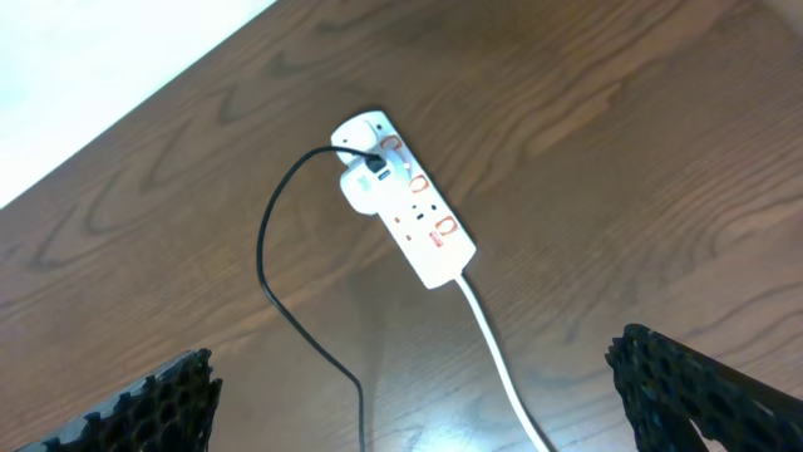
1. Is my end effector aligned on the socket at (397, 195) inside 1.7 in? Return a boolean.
False
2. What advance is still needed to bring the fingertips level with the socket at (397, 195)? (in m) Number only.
0.321
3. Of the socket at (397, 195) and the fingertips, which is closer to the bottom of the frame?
The fingertips
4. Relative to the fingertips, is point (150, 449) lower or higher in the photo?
Lower
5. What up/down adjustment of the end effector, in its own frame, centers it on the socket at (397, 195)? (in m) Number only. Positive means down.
0.076
